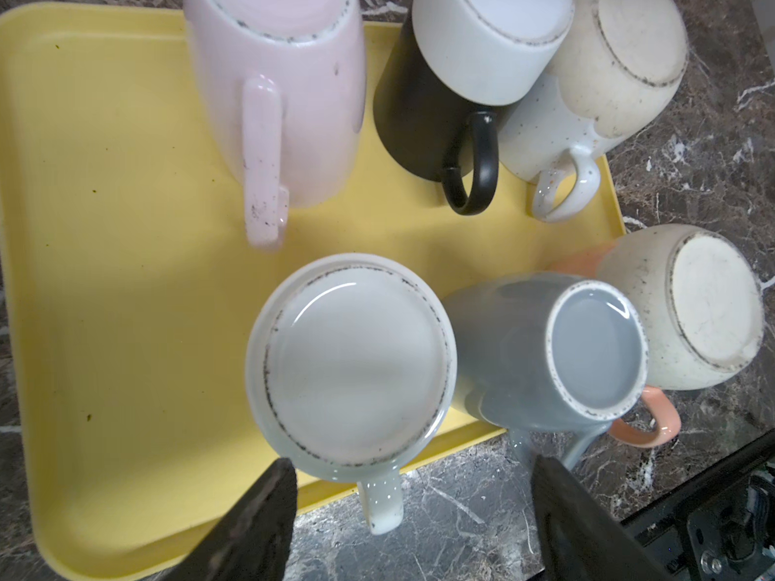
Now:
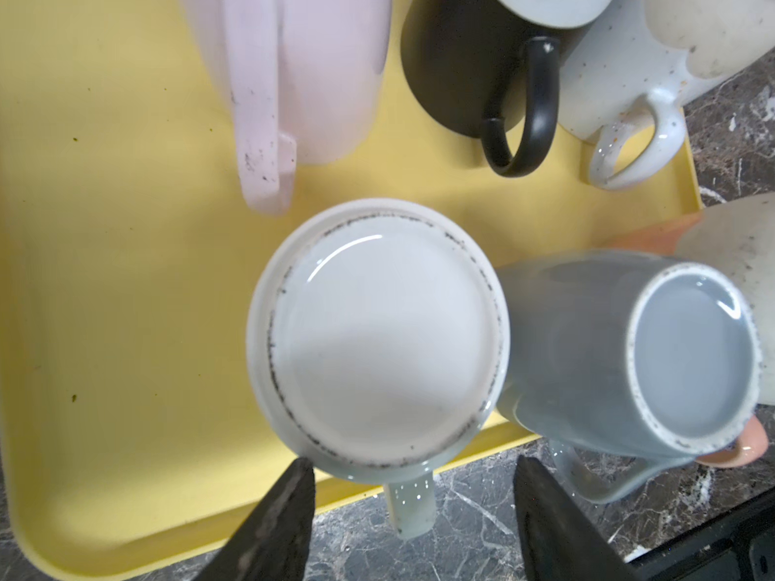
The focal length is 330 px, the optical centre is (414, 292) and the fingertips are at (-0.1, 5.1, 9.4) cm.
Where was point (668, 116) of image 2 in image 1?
[586, 166]
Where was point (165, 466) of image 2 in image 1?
[171, 476]
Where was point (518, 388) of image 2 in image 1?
[481, 387]
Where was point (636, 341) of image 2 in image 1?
[552, 338]
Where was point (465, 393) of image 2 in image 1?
[421, 404]
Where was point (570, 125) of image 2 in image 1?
[515, 170]
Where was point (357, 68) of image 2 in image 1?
[340, 137]
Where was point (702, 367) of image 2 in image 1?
[605, 356]
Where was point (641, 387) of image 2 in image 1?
[558, 372]
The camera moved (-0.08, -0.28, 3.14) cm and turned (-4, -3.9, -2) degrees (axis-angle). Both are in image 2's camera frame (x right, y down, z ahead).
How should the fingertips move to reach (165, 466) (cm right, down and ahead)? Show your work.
Same point in image 1: (171, 476)
Lens distortion: small
With the camera's turn undone = (171, 476) rotated by (4, 3.9, 2) degrees = (206, 432)
Shift in x = 206 - 165 = 41 px
Pixels from centre = 206 - 414 = -208 px
Depth = (focal length × move right - pixels from centre × move ahead) / shift = (330 × (-0.08) - (-208) × 3.14) / 41 = (-26.4 - (-653.12)) / 41 = 626.72 / 41 = 15.3 cm
Right of the camera ≈ -11.6 cm
Down from the camera ≈ 7.5 cm
Offset = (right, down, depth) - fingertips = (-11.6, 7.5, 15.3) - (-0.1, 5.1, 9.4) = (-11.5, 2.4, 5.9) cm
Between the fingers? no
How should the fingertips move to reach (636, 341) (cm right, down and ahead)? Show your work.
Same point in image 1: (552, 338)
Lens distortion: small
With the camera's turn undone = (552, 338) rotated by (4, 3.9, 2) degrees = (577, 321)
Shift in x = 577 - 636 = -59 px
Pixels from centre = 577 - 414 = 163 px
Depth = (focal length × move right - pixels from centre × move ahead) / shift = (330 × (-0.08) - 163 × 3.14) / (-59) = (-26.4 - 511.82) / (-59) = -538.22 / (-59) = 9.1 cm
Right of the camera ≈ 6.2 cm
Down from the camera ≈ 1.2 cm
Offset = (right, down, depth) - fingertips = (6.2, 1.2, 9.1) - (-0.1, 5.1, 9.4) = (6.3, -3.9, -0.3) cm
Between the fingers? no
